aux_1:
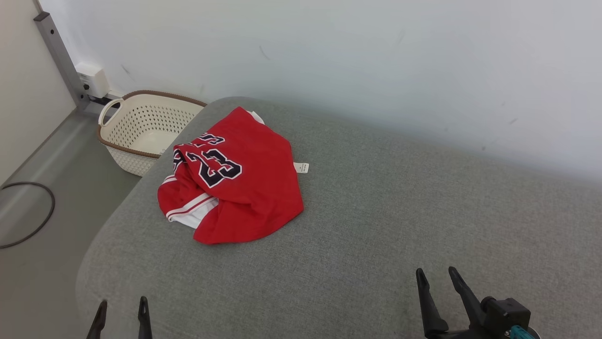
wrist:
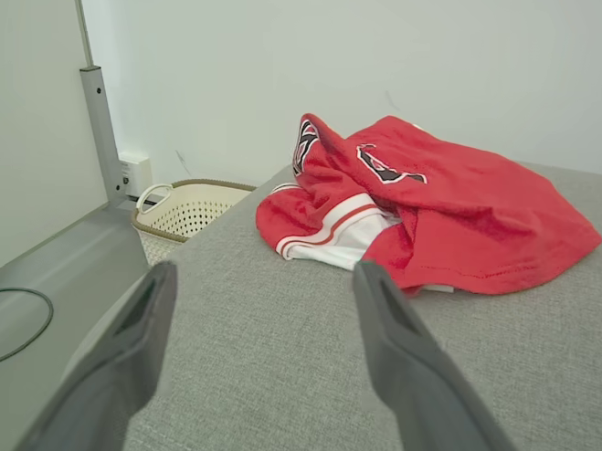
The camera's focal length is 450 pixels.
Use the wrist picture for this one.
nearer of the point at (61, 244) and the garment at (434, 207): the garment at (434, 207)
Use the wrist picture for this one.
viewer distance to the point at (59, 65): 79 centimetres
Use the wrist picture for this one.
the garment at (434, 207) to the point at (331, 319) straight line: 11 centimetres
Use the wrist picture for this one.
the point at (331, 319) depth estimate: 28 centimetres
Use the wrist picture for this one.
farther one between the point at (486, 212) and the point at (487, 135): the point at (487, 135)
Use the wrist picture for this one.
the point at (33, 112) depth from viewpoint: 75 centimetres
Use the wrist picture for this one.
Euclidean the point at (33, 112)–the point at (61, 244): 31 centimetres
